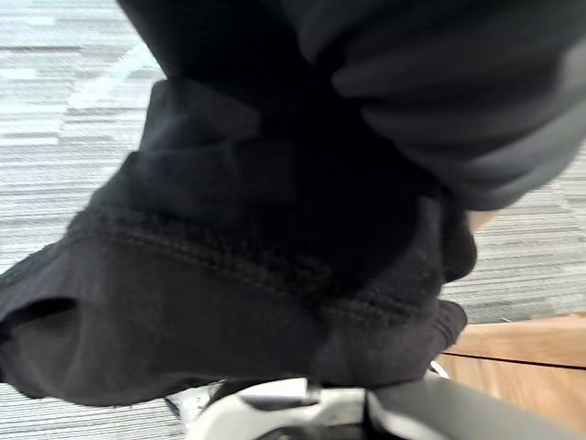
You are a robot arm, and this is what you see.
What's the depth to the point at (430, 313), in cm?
7.3 cm.
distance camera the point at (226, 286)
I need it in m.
0.063 m.
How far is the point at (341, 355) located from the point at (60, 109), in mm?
977 mm.
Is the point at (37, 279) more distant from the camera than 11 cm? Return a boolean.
False
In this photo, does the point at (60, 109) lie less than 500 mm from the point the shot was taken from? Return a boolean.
False
